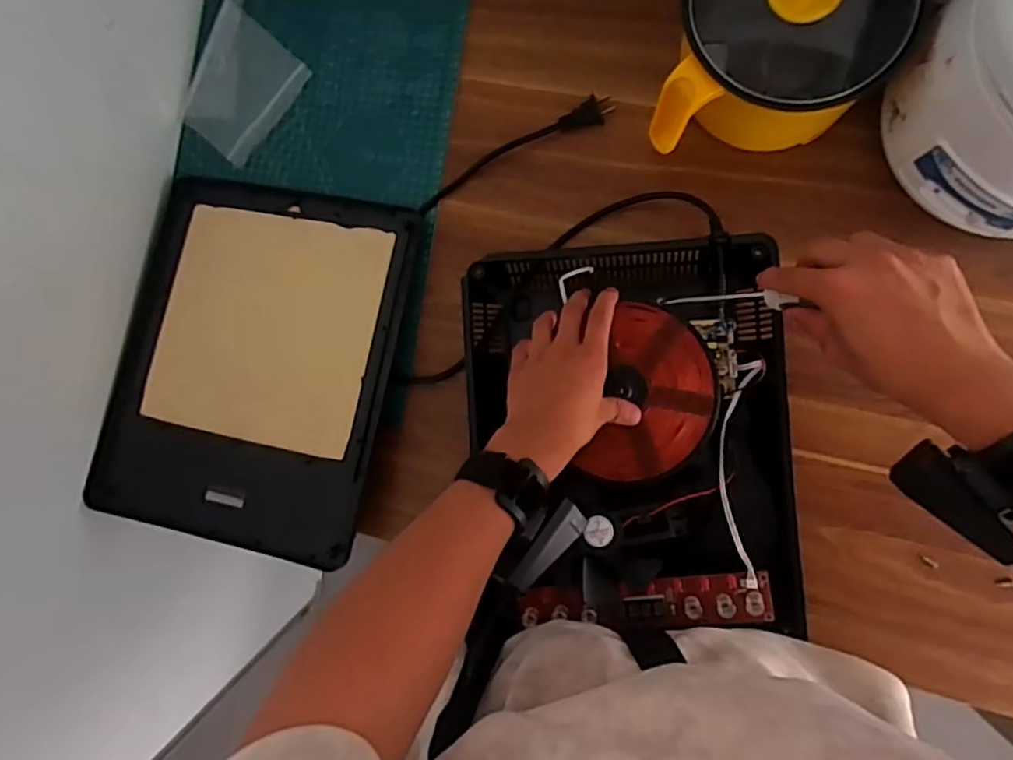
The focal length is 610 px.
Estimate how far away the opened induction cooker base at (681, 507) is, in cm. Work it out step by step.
Edges: (668, 240), (671, 629)
Physical span ≈ 34.6 cm
Apparent span = √((671 - 668)² + (629 - 240)²) = 389 px
Depth = focal length × physical span / apparent span = 610 × 34.6 / 389 = 54.3 cm
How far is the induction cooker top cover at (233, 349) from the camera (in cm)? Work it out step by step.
Edges: (303, 192), (216, 542)
Physical span ≈ 35.3 cm
Apparent span = √((303 - 216)² + (542 - 192)²) = 361 px
Depth = focal length × physical span / apparent span = 610 × 35.3 / 361 = 59.6 cm
